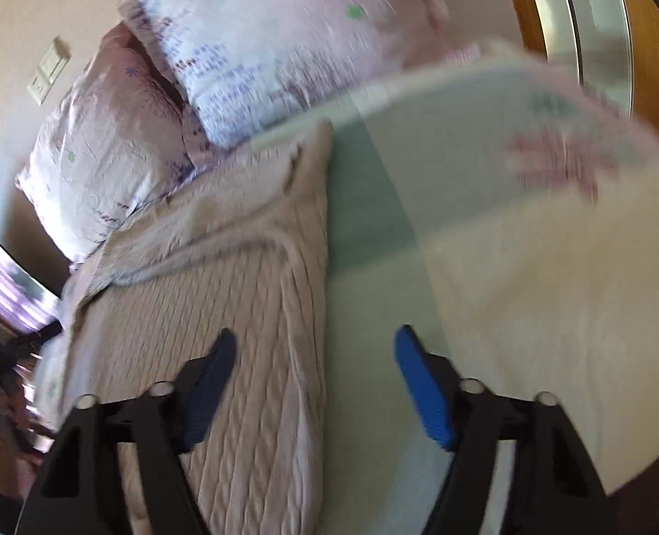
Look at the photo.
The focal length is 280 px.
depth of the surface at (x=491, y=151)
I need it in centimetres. 18.8
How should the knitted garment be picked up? Gently, gripping a thick fold without snagging the knit.
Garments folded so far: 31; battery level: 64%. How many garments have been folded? 31 garments.
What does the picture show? A beige cable-knit garment lies on a bed with a pastel patchwork cover and floral pillows, seen between dark gripper fingers with blue pads.
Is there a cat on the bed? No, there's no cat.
